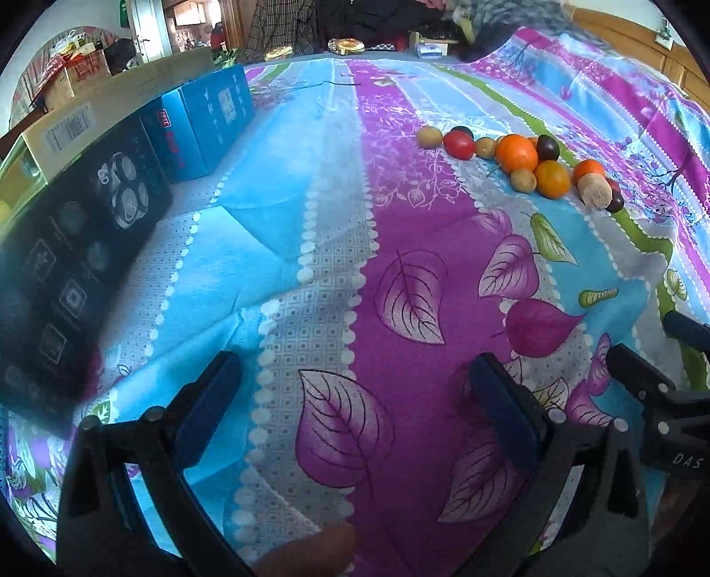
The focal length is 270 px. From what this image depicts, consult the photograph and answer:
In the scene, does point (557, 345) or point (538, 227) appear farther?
point (538, 227)

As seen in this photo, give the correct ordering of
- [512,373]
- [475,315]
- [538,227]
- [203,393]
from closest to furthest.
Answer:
[203,393] < [512,373] < [475,315] < [538,227]

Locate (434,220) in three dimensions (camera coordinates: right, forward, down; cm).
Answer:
(5.1, 15.8, -3.8)

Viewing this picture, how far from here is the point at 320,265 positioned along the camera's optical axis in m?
0.136

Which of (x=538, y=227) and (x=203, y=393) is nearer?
(x=203, y=393)

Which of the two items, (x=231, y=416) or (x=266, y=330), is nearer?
(x=231, y=416)

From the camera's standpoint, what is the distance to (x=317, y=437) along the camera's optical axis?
0.284 ft

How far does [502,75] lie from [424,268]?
0.883 m

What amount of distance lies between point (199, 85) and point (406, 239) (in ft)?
0.698

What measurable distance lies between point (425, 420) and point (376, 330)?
43mm

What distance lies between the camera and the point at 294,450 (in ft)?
0.273

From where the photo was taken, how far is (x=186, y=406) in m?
0.065

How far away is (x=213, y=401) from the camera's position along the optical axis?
0.252 ft

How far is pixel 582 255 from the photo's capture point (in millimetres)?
136

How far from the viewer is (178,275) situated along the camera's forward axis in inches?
5.15

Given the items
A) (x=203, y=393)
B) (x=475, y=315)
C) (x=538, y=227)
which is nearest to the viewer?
(x=203, y=393)

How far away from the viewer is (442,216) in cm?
16.0

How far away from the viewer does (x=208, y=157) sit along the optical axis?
7.51 inches

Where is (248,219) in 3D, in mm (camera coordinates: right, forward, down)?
(-62, 155, -39)

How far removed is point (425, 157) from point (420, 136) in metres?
0.030

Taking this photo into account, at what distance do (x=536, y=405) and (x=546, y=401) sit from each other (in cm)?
3.2

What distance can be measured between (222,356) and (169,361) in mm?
30

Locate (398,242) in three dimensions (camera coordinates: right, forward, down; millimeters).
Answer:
(26, 146, -22)
